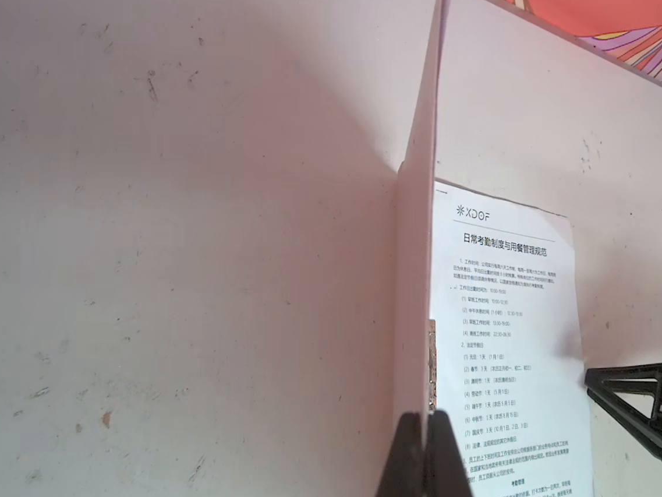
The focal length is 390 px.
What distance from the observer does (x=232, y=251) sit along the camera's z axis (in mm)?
300

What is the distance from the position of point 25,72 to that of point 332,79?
202mm

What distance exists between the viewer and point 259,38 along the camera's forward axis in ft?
1.09

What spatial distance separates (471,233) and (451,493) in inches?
13.19

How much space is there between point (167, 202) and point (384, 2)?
0.919 ft

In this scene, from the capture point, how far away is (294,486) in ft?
0.95

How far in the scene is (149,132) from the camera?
0.30 metres

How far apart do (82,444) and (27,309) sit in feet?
0.25

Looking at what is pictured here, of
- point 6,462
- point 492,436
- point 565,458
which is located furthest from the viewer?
point 565,458

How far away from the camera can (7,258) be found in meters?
0.26

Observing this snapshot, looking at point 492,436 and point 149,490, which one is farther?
point 492,436

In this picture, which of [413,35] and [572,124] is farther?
[572,124]

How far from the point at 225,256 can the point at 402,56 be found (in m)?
0.25

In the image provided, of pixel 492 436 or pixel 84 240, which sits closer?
pixel 84 240

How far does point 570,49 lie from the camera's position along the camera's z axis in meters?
0.49

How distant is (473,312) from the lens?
0.36m

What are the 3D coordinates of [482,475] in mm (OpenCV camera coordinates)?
(135, 186, 337)

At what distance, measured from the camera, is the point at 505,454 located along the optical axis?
1.143ft

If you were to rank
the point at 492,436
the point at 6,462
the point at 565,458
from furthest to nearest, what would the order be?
the point at 565,458 > the point at 492,436 > the point at 6,462

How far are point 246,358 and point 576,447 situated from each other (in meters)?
0.34

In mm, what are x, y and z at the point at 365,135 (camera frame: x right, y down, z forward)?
(34, -97, 353)

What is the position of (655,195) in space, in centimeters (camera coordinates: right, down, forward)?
(50.4, -7.5, 51.1)

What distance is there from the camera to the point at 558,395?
1.246 feet
